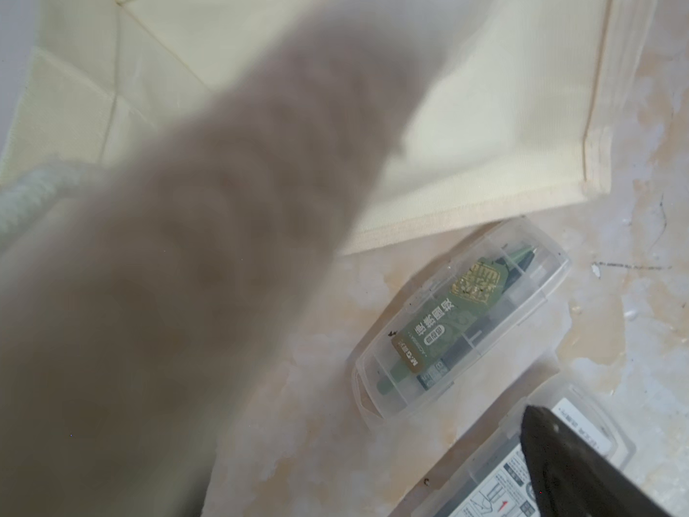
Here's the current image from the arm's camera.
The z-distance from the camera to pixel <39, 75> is 135 millimetres.
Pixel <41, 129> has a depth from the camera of 139 millimetres.
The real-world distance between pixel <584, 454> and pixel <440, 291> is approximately 112 millimetres.
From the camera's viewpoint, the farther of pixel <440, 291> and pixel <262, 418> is pixel <262, 418>.
